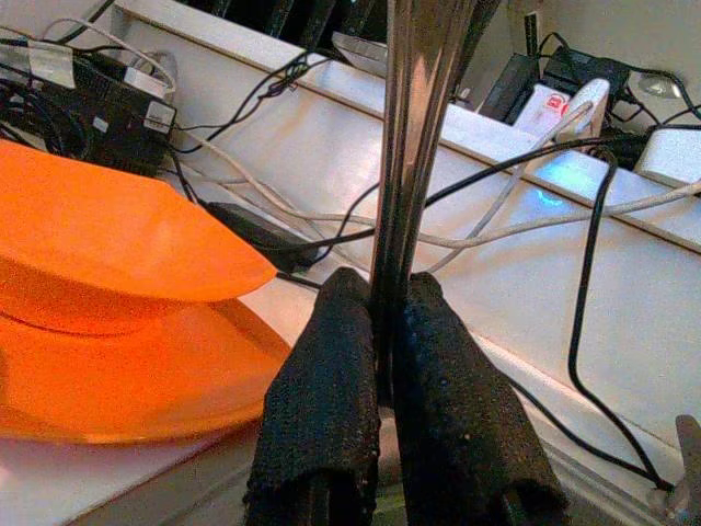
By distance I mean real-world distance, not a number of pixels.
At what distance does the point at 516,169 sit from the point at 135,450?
14.30 inches

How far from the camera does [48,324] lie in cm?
21.1

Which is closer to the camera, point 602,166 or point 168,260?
point 168,260

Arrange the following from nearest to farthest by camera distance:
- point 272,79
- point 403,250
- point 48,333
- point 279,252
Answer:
point 403,250, point 48,333, point 279,252, point 272,79

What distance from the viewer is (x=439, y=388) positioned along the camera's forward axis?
0.065 m

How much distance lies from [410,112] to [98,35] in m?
0.702

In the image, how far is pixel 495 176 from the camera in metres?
0.436

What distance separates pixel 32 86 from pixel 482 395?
0.617m

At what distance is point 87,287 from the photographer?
17.9 cm

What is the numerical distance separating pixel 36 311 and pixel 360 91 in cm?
39.1

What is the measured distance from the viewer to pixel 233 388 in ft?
0.774

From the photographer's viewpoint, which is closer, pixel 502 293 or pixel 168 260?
pixel 168 260

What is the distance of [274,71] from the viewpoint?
53.5cm

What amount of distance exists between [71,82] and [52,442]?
49.7 centimetres

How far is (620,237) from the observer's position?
0.391m

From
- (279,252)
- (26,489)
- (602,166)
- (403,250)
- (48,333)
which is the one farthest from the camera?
(279,252)

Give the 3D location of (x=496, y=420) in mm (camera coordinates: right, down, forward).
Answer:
(20, 22, 60)

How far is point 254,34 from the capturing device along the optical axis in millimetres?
552

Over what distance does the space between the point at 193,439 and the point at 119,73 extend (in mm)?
517

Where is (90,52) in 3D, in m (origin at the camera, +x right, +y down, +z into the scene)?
(-0.337, -0.270, 0.563)

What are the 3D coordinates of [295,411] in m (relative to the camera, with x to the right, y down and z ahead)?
(-0.008, 0.022, 0.062)

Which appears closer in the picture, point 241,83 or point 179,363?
point 179,363

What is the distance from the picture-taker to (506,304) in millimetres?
434
